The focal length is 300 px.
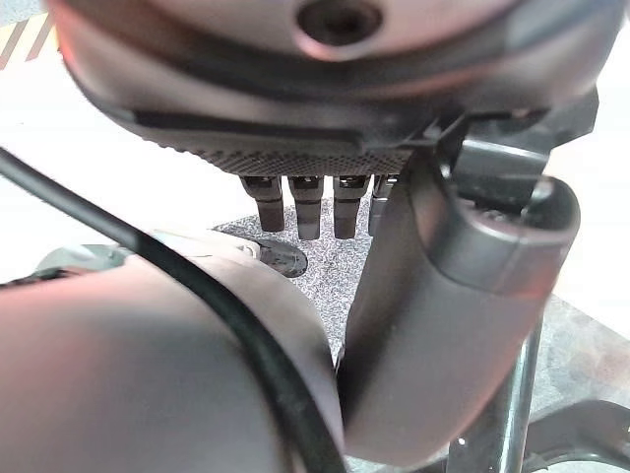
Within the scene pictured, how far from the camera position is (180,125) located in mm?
56

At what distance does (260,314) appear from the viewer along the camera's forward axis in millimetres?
73

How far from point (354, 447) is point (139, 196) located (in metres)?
0.631

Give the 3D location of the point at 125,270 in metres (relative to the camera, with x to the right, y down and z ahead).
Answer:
(-0.060, 0.005, 0.087)

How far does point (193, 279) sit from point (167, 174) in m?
0.596

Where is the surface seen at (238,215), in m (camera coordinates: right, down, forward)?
(-0.186, -0.071, 0.591)

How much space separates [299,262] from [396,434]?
526 mm

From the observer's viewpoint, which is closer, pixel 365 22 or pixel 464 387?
pixel 365 22

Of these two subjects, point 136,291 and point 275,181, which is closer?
point 136,291

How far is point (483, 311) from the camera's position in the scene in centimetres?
5.6

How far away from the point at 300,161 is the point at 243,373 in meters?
0.050

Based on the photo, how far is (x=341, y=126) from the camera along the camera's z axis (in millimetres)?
53

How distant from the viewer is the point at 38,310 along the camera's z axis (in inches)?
2.39

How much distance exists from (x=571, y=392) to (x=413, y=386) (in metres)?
0.580

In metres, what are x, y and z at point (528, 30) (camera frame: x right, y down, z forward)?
(0.025, -0.029, 0.039)

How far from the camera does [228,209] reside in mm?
589

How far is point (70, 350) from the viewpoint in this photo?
0.180ft

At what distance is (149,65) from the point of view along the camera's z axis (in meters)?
0.046

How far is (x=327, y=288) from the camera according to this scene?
2.102ft

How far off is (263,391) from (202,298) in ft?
0.098

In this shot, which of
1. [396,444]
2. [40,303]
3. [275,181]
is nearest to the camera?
[40,303]

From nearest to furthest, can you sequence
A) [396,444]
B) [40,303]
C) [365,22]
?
[365,22], [40,303], [396,444]

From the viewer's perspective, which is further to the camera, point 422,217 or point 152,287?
point 152,287
